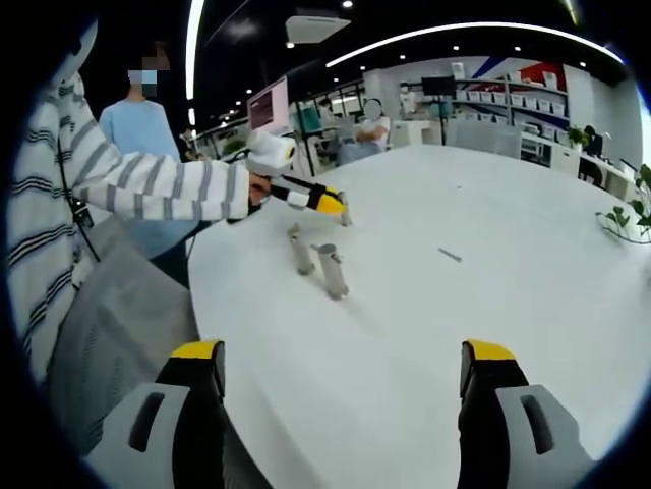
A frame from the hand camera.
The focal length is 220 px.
Give me the depth of the point at column 452, row 248. (Unit: inches) No need to be exact. Digits only. 11
The point at column 477, row 242 or the point at column 205, row 364, which one's closer? point at column 205, row 364
Checking: how far is the point at column 222, row 117 from my camera right now? (Unit: inches) No need to be exact. Digits only. 162
Could you check if the point at column 400, row 71 is closer to the camera than 80 inches? No.
Of the point at column 257, row 383 and the point at column 354, row 263, which lies nearer to the camera? point at column 257, row 383
How far do you reckon the point at column 452, row 248 is from the point at column 477, row 242? (Unit: inches) No need to be exact. Digits only. 2
